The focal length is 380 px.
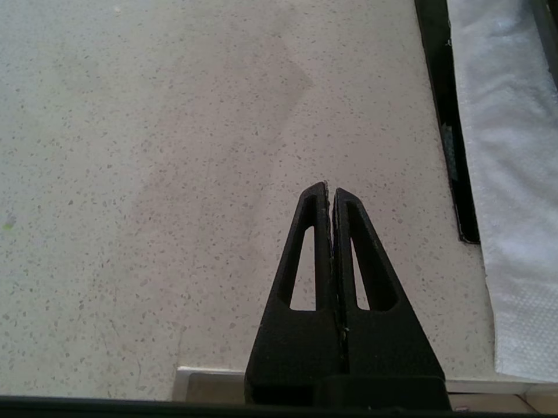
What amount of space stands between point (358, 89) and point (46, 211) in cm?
30.9

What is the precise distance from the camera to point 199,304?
27.8cm

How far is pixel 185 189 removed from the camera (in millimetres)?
328

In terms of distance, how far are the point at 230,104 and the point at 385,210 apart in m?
0.184

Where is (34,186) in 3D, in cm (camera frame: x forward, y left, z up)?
(33.6, 21.6, 2.0)

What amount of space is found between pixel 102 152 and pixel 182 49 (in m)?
0.155

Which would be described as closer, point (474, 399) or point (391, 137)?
point (474, 399)

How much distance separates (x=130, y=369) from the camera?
25.7cm

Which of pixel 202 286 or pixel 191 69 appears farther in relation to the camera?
pixel 191 69

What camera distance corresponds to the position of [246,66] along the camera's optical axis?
40.5 centimetres

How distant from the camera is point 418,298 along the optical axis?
0.276m

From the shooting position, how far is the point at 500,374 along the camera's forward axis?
254mm

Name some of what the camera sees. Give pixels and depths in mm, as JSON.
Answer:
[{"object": "white towel", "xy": [532, 232], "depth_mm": 297}]

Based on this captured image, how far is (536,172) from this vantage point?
0.322 meters

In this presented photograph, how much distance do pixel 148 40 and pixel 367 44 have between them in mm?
248

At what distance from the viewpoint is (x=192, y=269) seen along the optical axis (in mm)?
292

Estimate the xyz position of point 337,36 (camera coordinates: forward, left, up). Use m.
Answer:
(0.424, -0.067, 0.194)

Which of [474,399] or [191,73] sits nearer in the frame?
[474,399]
